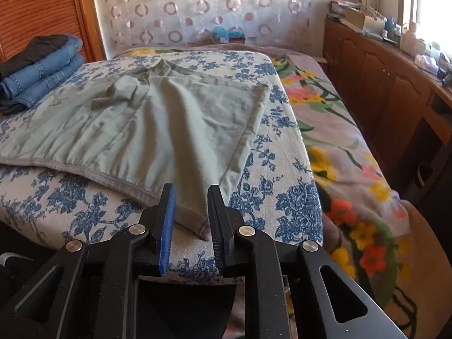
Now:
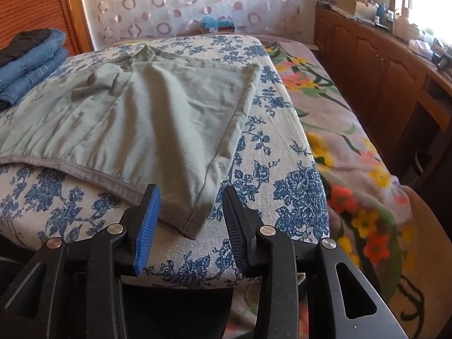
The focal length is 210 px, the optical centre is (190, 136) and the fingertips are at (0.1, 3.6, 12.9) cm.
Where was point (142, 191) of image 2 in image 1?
[160, 195]
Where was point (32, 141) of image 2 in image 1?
[54, 146]
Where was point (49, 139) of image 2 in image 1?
[71, 145]
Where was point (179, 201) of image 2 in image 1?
[195, 208]
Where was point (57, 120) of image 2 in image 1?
[78, 128]
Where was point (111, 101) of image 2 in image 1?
[130, 113]
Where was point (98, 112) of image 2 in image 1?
[118, 123]
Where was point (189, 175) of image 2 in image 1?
[204, 186]
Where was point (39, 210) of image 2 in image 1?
[63, 212]
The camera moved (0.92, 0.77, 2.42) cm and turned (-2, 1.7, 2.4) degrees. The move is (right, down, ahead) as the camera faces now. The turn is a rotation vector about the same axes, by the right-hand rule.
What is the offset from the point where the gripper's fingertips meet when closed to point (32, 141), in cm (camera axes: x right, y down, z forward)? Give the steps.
Same point in image 1: (54, 146)
Lens distortion: too large to triangulate
Depth ≈ 21.2 cm
Right of the camera ≈ -20.1 cm
Down from the camera ≈ 0.7 cm
Offset = (right, down, depth) − fingertips = (-20.1, 0.7, 21.2) − (0.1, 3.6, 12.9) = (-20.2, -2.9, 8.3) cm
Would the fingertips close on that exact spot? no
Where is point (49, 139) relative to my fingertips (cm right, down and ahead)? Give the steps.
Same point in image 1: (71, 145)
Lens distortion: too large to triangulate
Depth ≈ 21.0 cm
Right of the camera ≈ -16.9 cm
Down from the camera ≈ 0.4 cm
Offset = (right, down, depth) − fingertips = (-16.9, 0.4, 21.0) − (0.1, 3.6, 12.9) = (-17.0, -3.2, 8.1) cm
Would the fingertips close on that exact spot? no
